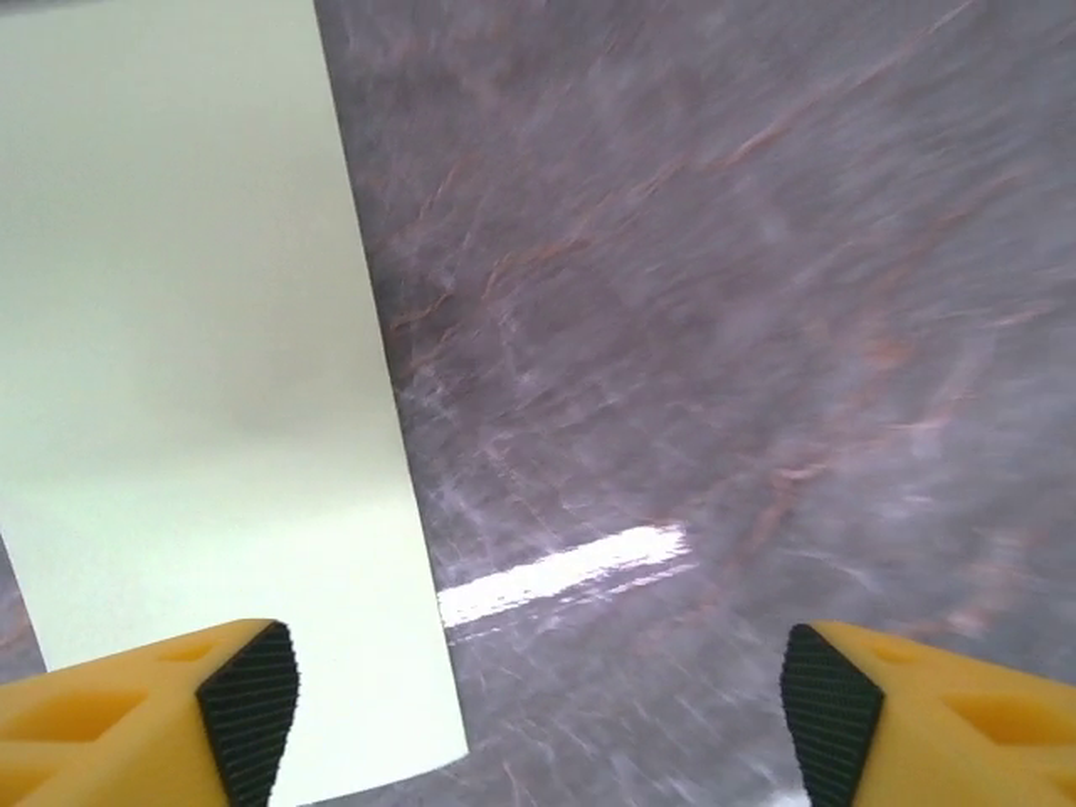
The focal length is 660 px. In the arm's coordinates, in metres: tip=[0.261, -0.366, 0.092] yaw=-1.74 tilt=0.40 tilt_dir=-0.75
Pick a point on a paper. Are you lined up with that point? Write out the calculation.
Paper: at (204, 466)
Where the gripper would land: (470, 504)
Error right in the image ≈ -0.064 m
Error up in the image ≈ 0.013 m
Image right, in the arm's axes = (cos(yaw), sin(yaw)) = (cos(-1.74), sin(-1.74)) = (-0.168, -0.986)
Image up, in the arm's axes = (-sin(yaw), cos(yaw)) = (0.986, -0.168)
Move = error right · image right + error up · image up = -0.064 · (-0.168, -0.986) + 0.013 · (0.986, -0.168) = (0.024, 0.061) m
Goal = tip + move = (0.261, -0.366) + (0.024, 0.061) = (0.285, -0.305) m
Length of the move = √(0.024² + 0.061²) = 0.066 m
Lined up (within 0.02 m)? 0.066 ≥ 0.02, so no
